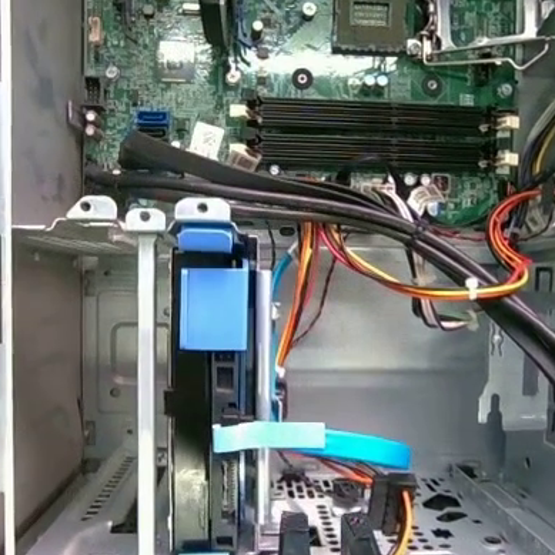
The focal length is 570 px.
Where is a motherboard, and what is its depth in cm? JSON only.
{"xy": [271, 69], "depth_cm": 31.7}
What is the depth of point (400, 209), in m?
0.282
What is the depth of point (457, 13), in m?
0.321
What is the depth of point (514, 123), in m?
0.309
